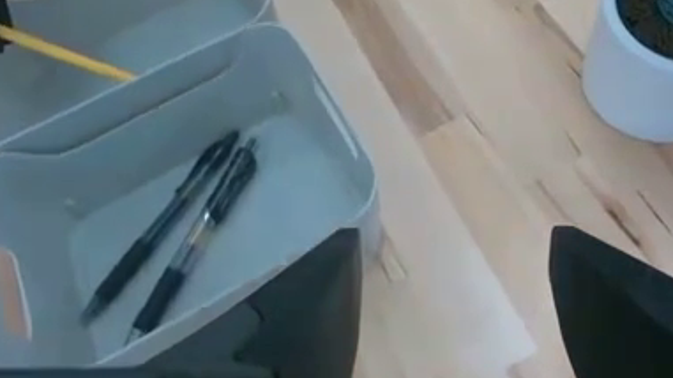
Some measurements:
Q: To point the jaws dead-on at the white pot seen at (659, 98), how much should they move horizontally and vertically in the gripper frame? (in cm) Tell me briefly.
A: It's 13.4 centimeters to the right and 3.0 centimeters down.
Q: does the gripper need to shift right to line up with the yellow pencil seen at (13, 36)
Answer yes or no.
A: No
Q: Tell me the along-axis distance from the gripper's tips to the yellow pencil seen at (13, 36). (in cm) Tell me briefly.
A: Around 26.1 centimeters to go.
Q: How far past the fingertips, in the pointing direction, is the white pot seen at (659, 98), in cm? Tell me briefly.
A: Still 21.5 centimeters.
